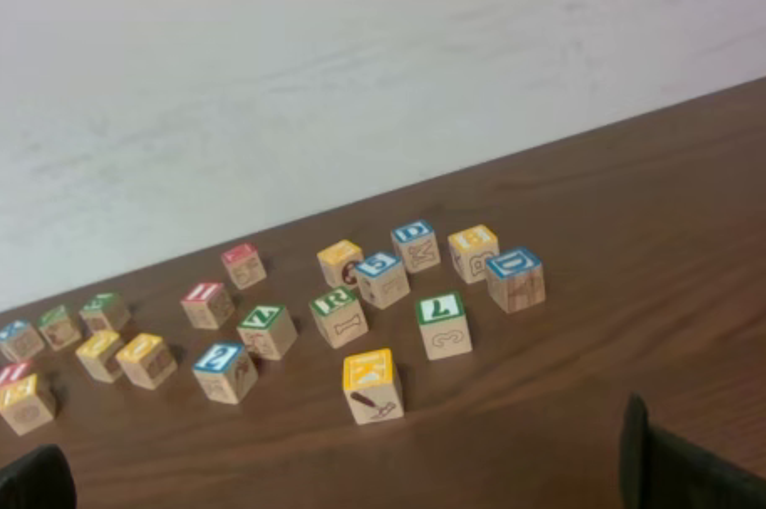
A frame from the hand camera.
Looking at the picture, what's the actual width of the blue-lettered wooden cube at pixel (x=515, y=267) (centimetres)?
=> The blue-lettered wooden cube at pixel (x=515, y=267) measures 4 centimetres across.
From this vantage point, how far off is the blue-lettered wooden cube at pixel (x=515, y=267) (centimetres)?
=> In this image, the depth of the blue-lettered wooden cube at pixel (x=515, y=267) is roughly 37 centimetres.
